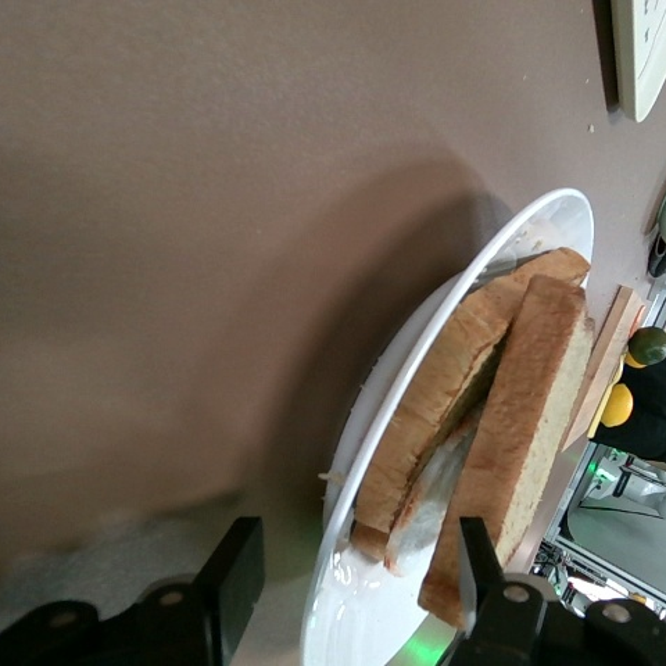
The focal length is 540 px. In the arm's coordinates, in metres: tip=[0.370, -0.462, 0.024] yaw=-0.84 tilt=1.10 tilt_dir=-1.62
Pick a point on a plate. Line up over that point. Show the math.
Plate: pixel (364, 616)
Going straight down, the gripper lands at: (289, 493)
Error right in the image ≈ 0.006 m
Error up in the image ≈ -0.091 m
Image right, in the arm's axes = (cos(yaw), sin(yaw)) = (cos(-0.84), sin(-0.84)) = (0.667, -0.745)
Image up, in the arm's axes = (-sin(yaw), cos(yaw)) = (0.745, 0.667)
Move = error right × image right + error up × image up = 0.006 × (0.667, -0.745) + (-0.091) × (0.745, 0.667) = (-0.064, -0.065) m
Goal = tip + move = (0.370, -0.462) + (-0.064, -0.065) = (0.306, -0.527) m
Distance to move = √((-0.064)² + (-0.065)²) = 0.091 m
Lined up already (within 0.02 m)? 0.091 ≥ 0.02, so no
